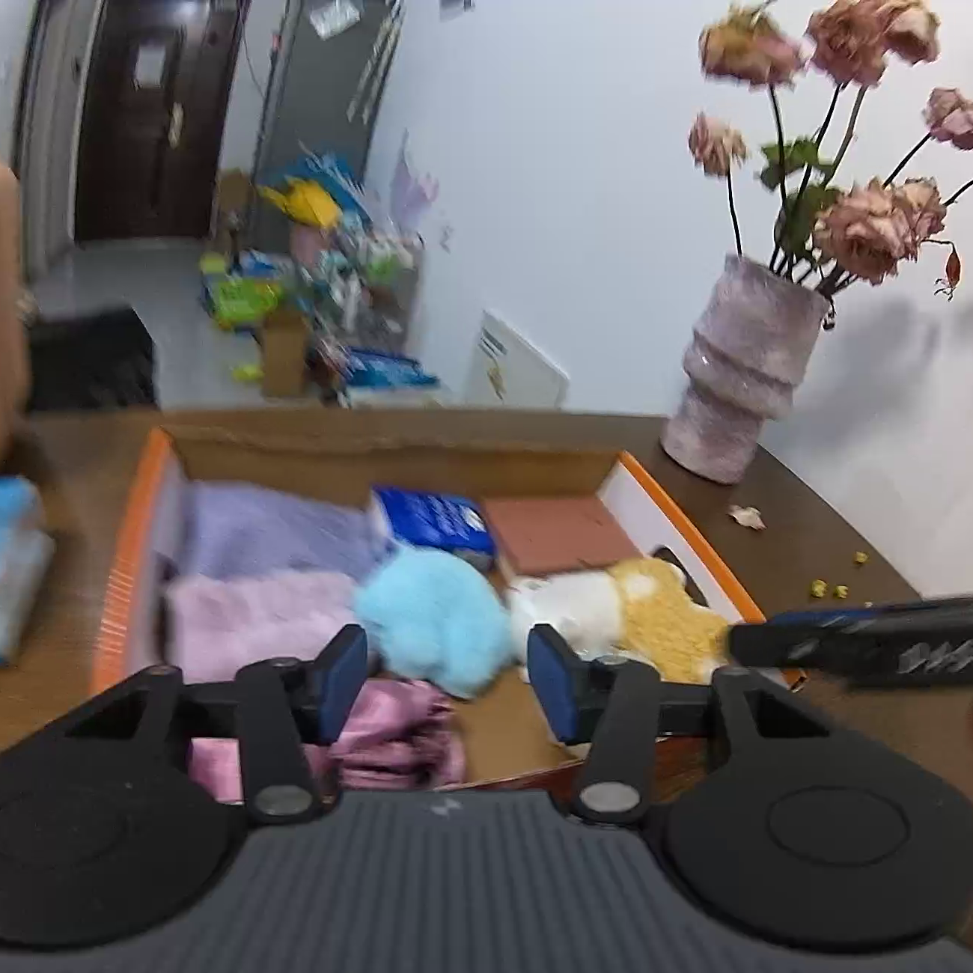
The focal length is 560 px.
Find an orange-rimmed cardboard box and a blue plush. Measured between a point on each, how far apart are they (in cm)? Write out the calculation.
Orange-rimmed cardboard box: at (507, 741), depth ≈ 26.4 cm
Blue plush: at (436, 623), depth ≈ 27.7 cm
Difference across the image ≈ 7.0 cm
Depth difference = 27.7 - 26.4 = 1.3 cm
Distance = sqrt(difference across the image^2 + depth difference^2) = sqrt(7.0^2 + 1.3^2) = 7.1 cm
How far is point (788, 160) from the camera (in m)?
0.325
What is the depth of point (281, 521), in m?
0.307
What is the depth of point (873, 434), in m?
0.558
